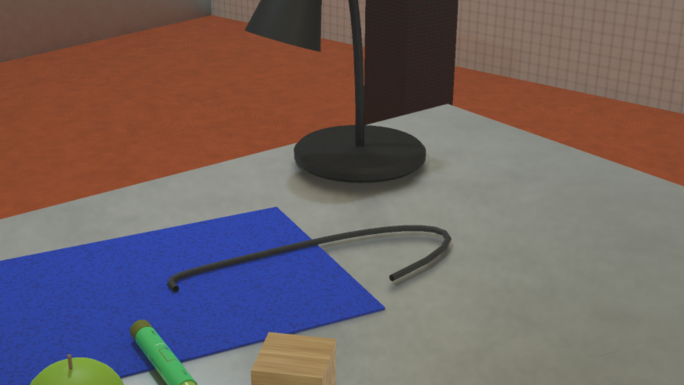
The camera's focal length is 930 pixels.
Question: Tell me how far into the scene the surface at x=367, y=113 sits, measured from the camera. A rough figure will do.
Answer: Approximately 293 centimetres.

Question: Tell me how far into the scene the surface at x=201, y=268 sits, measured from the camera. A rough figure will do.
Answer: Approximately 86 centimetres.

Question: Tell me how far into the scene the surface at x=557, y=164 sits, measured from the camera. A rough figure will do.
Answer: Approximately 112 centimetres.

Question: Tell me how far into the scene the surface at x=189, y=300 sits, measured from the camera. A rough figure will do.
Answer: Approximately 81 centimetres.

